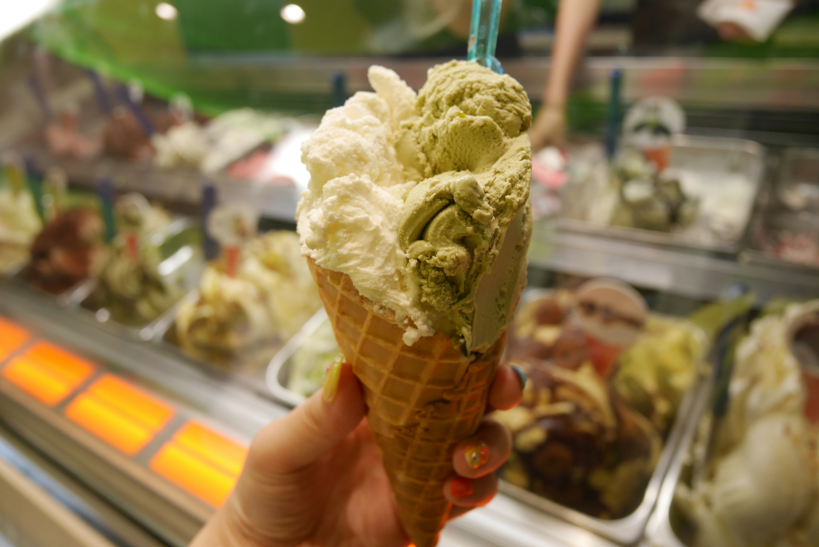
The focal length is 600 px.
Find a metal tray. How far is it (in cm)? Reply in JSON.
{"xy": [706, 165], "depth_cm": 72.8}
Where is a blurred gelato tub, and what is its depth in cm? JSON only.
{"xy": [667, 196], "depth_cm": 64.7}
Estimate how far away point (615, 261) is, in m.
0.590
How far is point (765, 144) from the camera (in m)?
0.702
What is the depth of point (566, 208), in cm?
67.1
